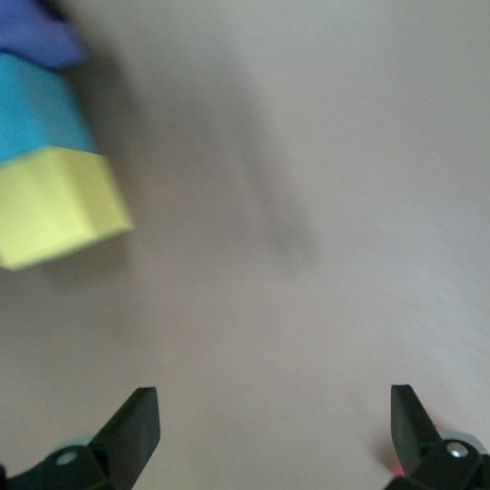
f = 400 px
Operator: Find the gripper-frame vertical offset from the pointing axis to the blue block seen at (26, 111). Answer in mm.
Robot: 132 millimetres up.
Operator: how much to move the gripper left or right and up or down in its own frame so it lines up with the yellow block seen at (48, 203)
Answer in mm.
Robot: 147 millimetres left and 77 millimetres up.
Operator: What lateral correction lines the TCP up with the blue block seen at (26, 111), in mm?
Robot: 156 millimetres left.
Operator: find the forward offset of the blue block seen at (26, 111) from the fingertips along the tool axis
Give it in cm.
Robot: 9.2 centimetres.
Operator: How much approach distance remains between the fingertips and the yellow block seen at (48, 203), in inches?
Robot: 3.7 inches.
